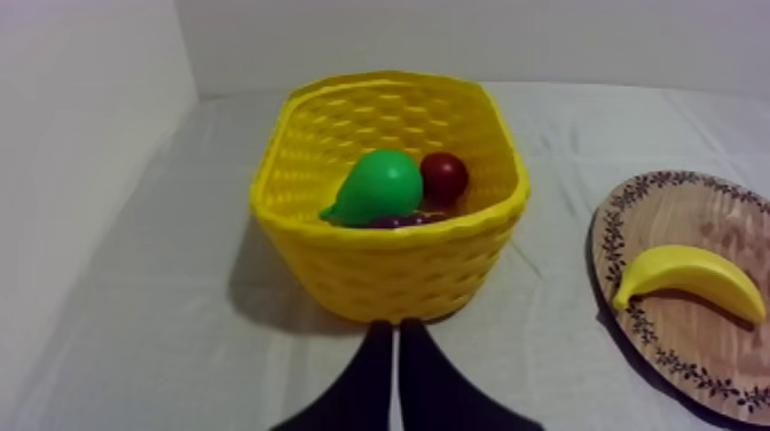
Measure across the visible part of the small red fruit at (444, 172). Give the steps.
True size ≈ 4.8 cm
Endpoints: (444, 153), (444, 205)
Apparent size = 205 - 153 = 52 px
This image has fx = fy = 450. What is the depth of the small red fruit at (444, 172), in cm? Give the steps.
Depth = focal length * true size / apparent size = 450 * 4.8 / 52 = 41.5 cm
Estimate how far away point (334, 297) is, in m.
0.290
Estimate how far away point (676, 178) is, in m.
0.410
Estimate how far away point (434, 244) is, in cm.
24.4
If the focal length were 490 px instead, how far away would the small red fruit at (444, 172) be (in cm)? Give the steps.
Depth = focal length * true size / apparent size = 490 * 4.8 / 52 = 45.2 cm
